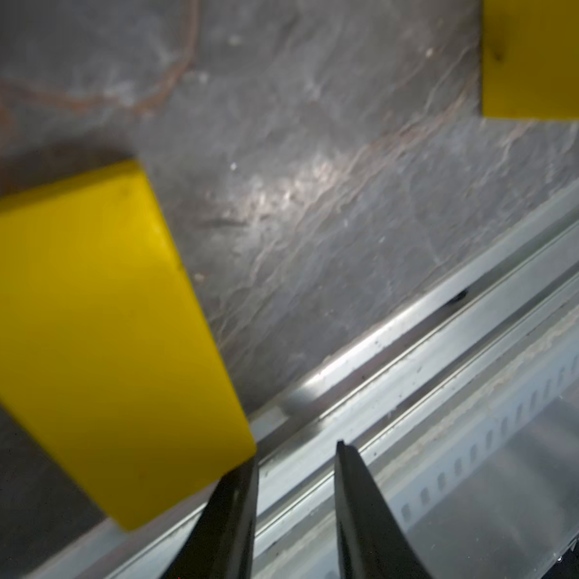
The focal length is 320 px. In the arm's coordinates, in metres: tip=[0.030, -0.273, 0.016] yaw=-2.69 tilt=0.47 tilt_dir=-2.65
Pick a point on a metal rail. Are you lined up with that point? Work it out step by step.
Metal rail: pixel (476, 325)
Where the gripper would land: (282, 446)
Gap right in the picture ≈ 0.082 m
Gap up in the picture ≈ 0.018 m
Picture right, in the arm's axes = (cos(yaw), sin(yaw)) = (cos(-2.69), sin(-2.69)) = (-0.900, -0.436)
Picture up, in the arm's axes = (-sin(yaw), cos(yaw)) = (0.436, -0.900)
Move = gap right · picture right + gap up · picture up = 0.082 · (-0.900, -0.436) + 0.018 · (0.436, -0.900) = (-0.066, -0.052) m
New position = tip + move = (0.030, -0.273) + (-0.066, -0.052) = (-0.036, -0.325) m
Distance to move = √((-0.066)² + (-0.052)²) = 0.084 m
Lined up (within 0.02 m)? 0.084 ≥ 0.02, so no
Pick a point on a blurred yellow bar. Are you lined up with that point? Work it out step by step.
Blurred yellow bar: pixel (64, 331)
Where the gripper would land: (282, 446)
Gap right in the picture ≈ -0.040 m
Gap up in the picture ≈ 0.062 m
Picture right, in the arm's axes = (cos(yaw), sin(yaw)) = (cos(-2.69), sin(-2.69)) = (-0.900, -0.436)
Picture up, in the arm's axes = (-sin(yaw), cos(yaw)) = (0.436, -0.900)
Move = gap right · picture right + gap up · picture up = -0.040 · (-0.900, -0.436) + 0.062 · (0.436, -0.900) = (0.063, -0.038) m
New position = tip + move = (0.030, -0.273) + (0.063, -0.038) = (0.093, -0.311) m
Distance to move = √(0.063² + (-0.038)²) = 0.074 m
Lined up (within 0.02 m)? 0.074 ≥ 0.02, so no
